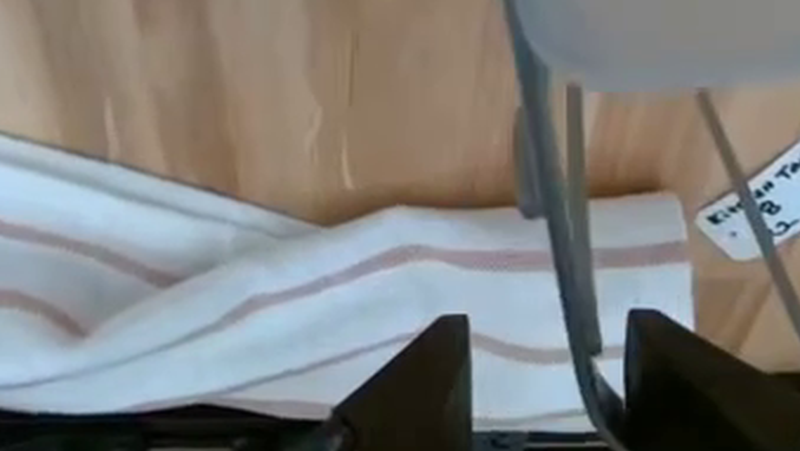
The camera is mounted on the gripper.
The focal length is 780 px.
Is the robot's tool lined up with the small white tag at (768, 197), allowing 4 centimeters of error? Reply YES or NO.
NO.
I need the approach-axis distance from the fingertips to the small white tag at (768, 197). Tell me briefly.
The small white tag at (768, 197) is 17 centimeters ahead.
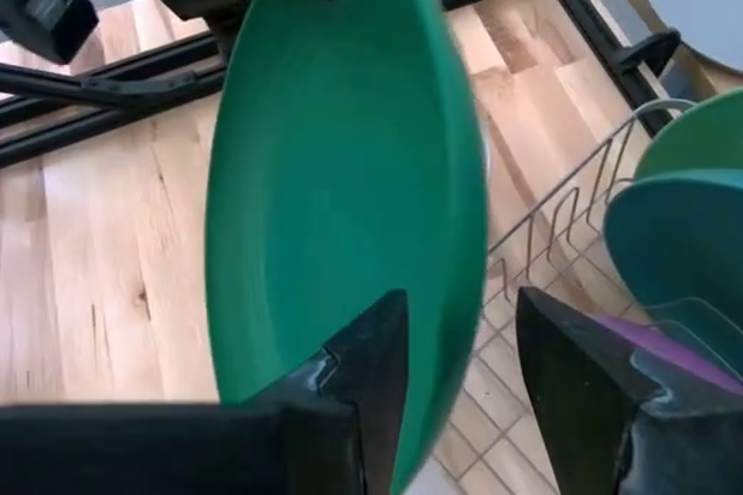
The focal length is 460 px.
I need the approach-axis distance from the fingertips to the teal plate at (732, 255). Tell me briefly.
The teal plate at (732, 255) is 17 centimeters ahead.
